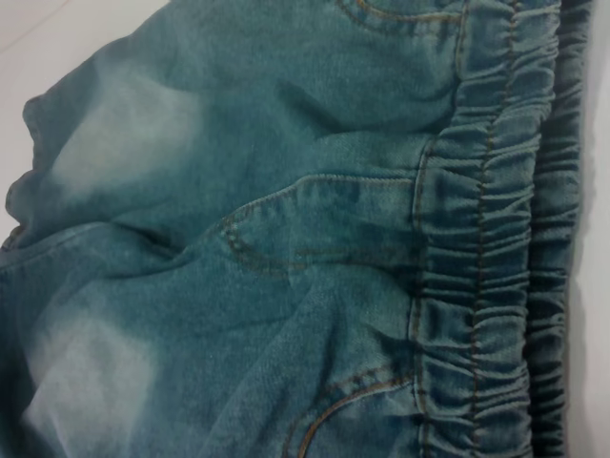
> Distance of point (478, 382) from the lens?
20.7 centimeters
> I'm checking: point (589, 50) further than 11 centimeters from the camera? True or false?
True
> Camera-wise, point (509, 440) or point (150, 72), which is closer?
Point (509, 440)
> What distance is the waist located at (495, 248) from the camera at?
21.5 centimeters
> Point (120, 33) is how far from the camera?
48.4 centimeters
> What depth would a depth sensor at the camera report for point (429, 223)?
22.9 centimeters
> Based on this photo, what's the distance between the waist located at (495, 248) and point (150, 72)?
28.9 centimeters
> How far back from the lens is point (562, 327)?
20.4 centimeters
